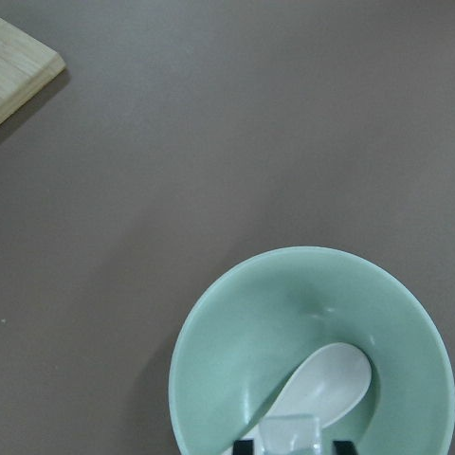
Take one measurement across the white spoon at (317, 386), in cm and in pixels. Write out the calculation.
Physical span ≈ 3.6 cm
Edge pixels: (295, 371), (351, 409)
Span in pixels = √((351 - 295)² + (409 - 371)²) = 68 px
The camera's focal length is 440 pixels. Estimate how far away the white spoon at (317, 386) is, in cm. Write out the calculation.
Distance from the camera = focal length · physical span / span in pixels = 440 · 3.6 / 68 = 23.3 cm
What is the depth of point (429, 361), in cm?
21.1
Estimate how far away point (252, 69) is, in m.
0.374
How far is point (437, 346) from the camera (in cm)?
20.7
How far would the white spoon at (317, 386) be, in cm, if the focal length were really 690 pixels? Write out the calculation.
Distance from the camera = focal length · physical span / span in pixels = 690 · 3.6 / 68 = 36.5 cm
